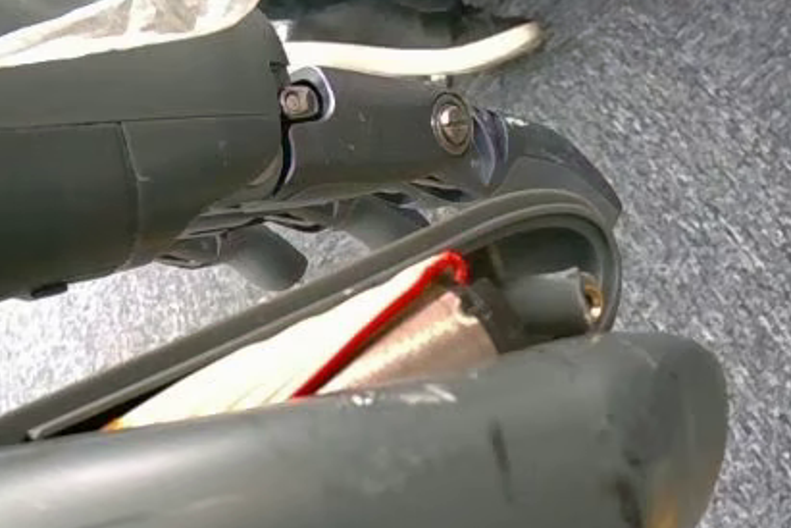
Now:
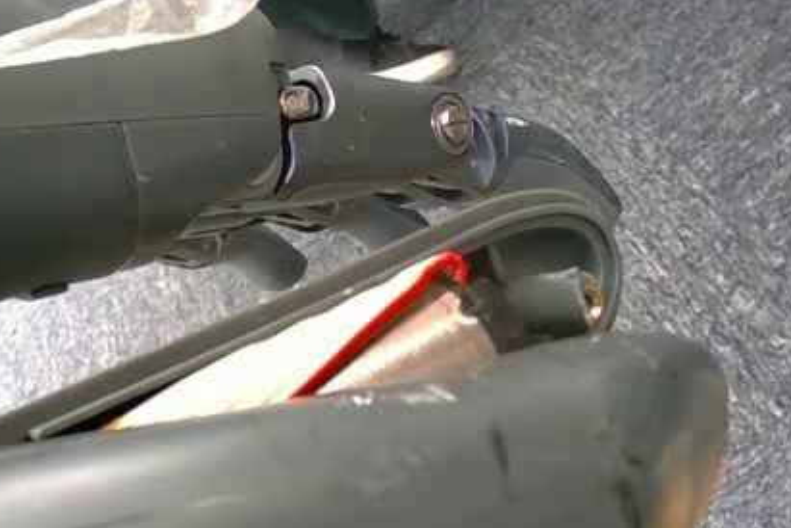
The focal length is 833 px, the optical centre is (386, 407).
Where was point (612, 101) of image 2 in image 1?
[709, 77]
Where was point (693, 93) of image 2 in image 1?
out of view
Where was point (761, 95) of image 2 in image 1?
out of view
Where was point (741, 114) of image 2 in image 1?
out of view
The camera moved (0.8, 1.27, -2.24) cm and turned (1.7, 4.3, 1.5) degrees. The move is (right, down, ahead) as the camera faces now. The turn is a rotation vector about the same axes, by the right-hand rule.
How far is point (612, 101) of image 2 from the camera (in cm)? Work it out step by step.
Match in image 1: (709, 77)
Lens distortion: small
With the camera's turn undone = (709, 77) rotated by (-1.7, -4.3, -1.5) degrees = (628, 106)
Shift in x = 628 - 612 = 16 px
Pixels from centre = 628 - 386 = 242 px
Depth = (focal length * move right - pixels from centre * move ahead) / shift = (833 * 0.8 - 242 * (-2.24)) / 16 = (666.4 - (-542.08)) / 16 = 1208.48 / 16 = 75.5 cm
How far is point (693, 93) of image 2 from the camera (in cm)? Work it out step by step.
Match in image 1: out of view, so can't triangulate
Depth ~ 70.6 cm
